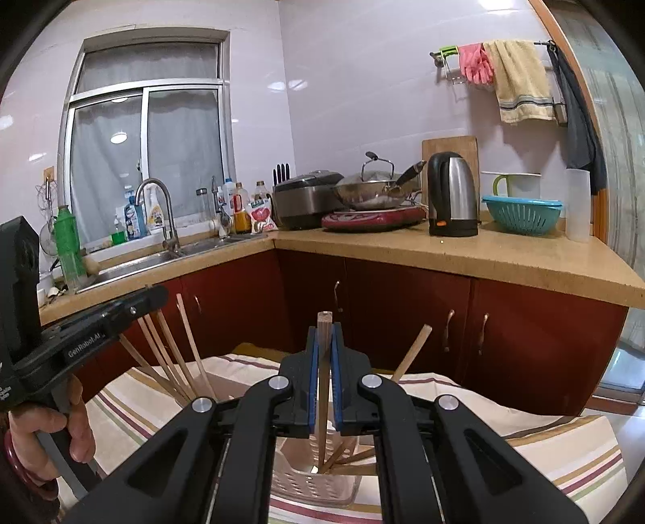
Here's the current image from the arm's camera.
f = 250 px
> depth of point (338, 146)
The distance from the camera to point (338, 146) is 1285 millimetres.
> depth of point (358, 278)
The distance from the camera to point (358, 278) is 661 millimetres.
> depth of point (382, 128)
The distance from the camera to point (382, 128) is 1045 millimetres.
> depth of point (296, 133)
The distance from the camera to point (296, 133) is 1505 millimetres.
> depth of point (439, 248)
The distance from the camera to point (439, 248) is 492 millimetres.
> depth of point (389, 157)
The distance from the camera to point (389, 157) is 1076 millimetres.
